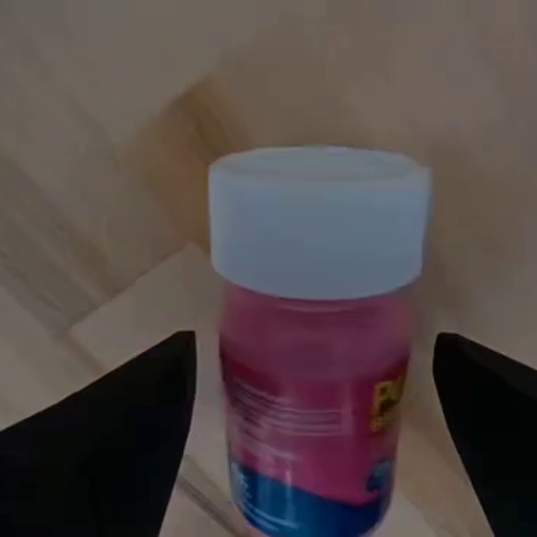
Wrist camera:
(1) Sideways and up-down adjustment to point the claw at the pink bottle near (316,328)?
Solution: 0.4 cm left, 1.7 cm up
(2) How far away from the viewer does the pink bottle near (316,328) sit?
Solution: 8.5 cm
